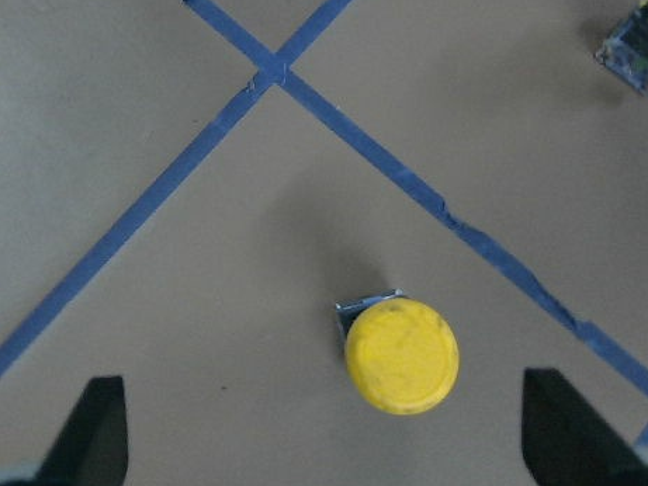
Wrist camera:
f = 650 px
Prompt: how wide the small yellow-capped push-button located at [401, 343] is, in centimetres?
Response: Roughly 4.1 cm.

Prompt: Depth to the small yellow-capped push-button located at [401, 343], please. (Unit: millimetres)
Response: Its depth is about 245 mm.

